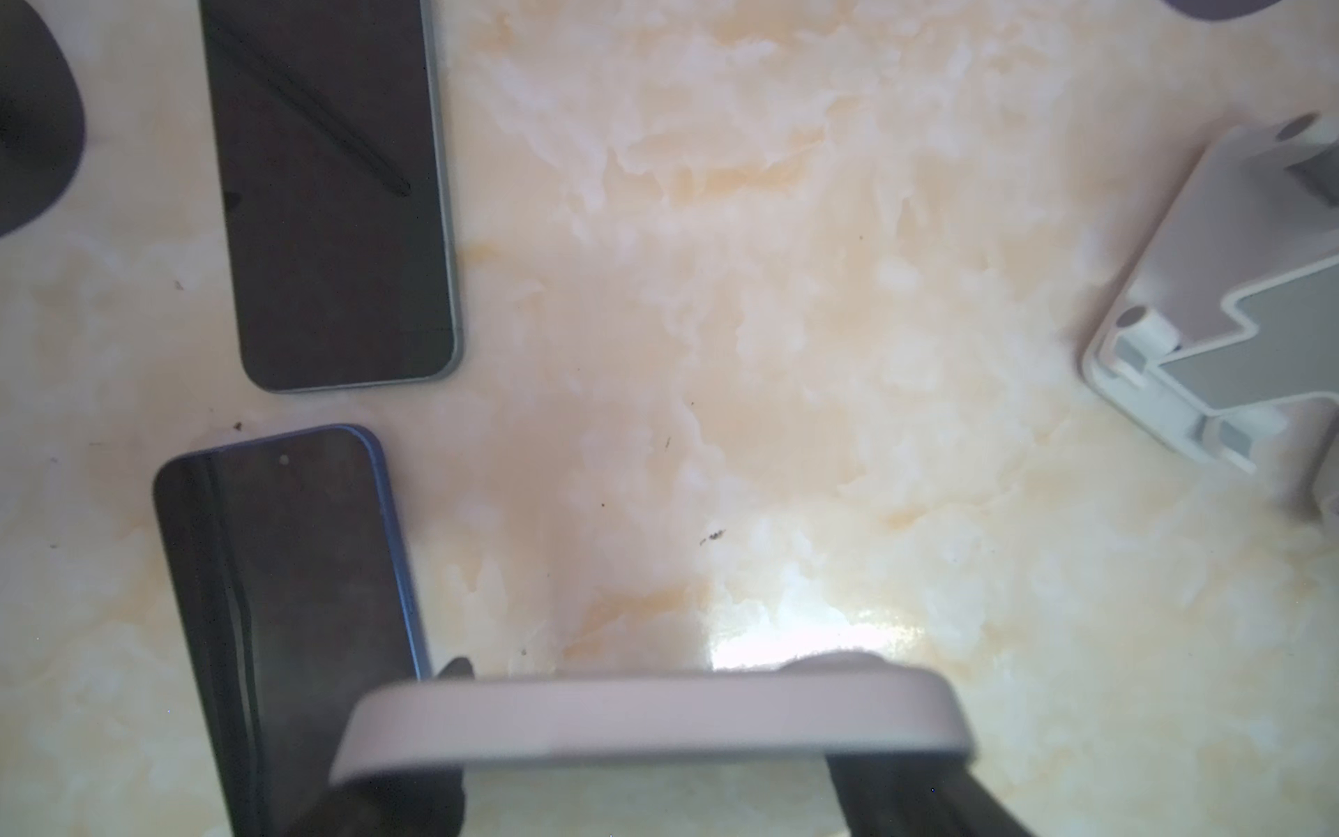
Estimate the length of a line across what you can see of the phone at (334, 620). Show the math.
Real size ≈ 7.3 cm
Opposite edges: (189, 653), (414, 603)
Size in pixels = sqrt((414 - 189)^2 + (653 - 603)^2) = 230 px
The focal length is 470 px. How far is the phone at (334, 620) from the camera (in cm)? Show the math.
Depth = focal length * real size / size in pixels = 470 * 7.3 / 230 = 14.9 cm
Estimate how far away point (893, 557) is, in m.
0.177
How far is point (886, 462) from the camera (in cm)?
17.7
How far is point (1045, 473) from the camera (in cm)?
18.1
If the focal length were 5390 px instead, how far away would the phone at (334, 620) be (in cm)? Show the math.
Depth = focal length * real size / size in pixels = 5390 * 7.3 / 230 = 171.1 cm
